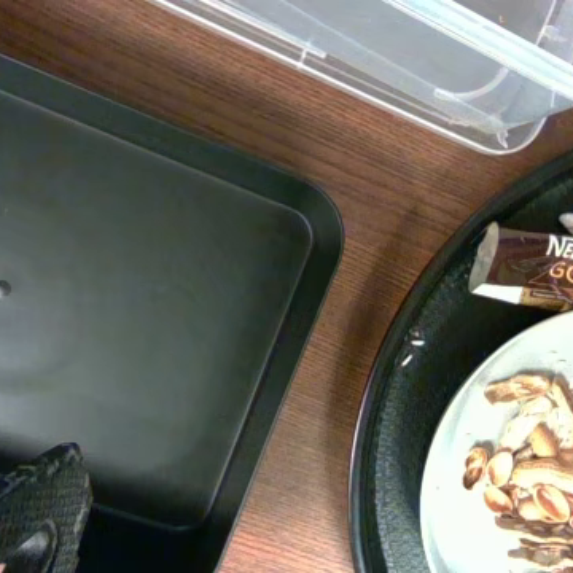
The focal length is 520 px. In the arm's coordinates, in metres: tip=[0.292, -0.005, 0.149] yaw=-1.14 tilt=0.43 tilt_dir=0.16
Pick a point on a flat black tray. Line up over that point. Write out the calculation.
Flat black tray: at (72, 287)
Going straight down, the gripper lands at: (304, 345)
Gap right in the picture ≈ -0.107 m
Gap up in the picture ≈ 0.026 m
Picture right, in the arm's axes = (cos(yaw), sin(yaw)) = (cos(-1.14), sin(-1.14)) = (0.418, -0.909)
Picture up, in the arm's axes = (-sin(yaw), cos(yaw)) = (0.909, 0.418)
Move = gap right · picture right + gap up · picture up = -0.107 · (0.418, -0.909) + 0.026 · (0.909, 0.418) = (-0.021, 0.108) m
Goal = tip + move = (0.292, -0.005) + (-0.021, 0.108) = (0.271, 0.103) m
Distance to move = √((-0.021)² + 0.108²) = 0.110 m
Lined up before moving (within 0.02 m)? 0.110 ≥ 0.02, so no
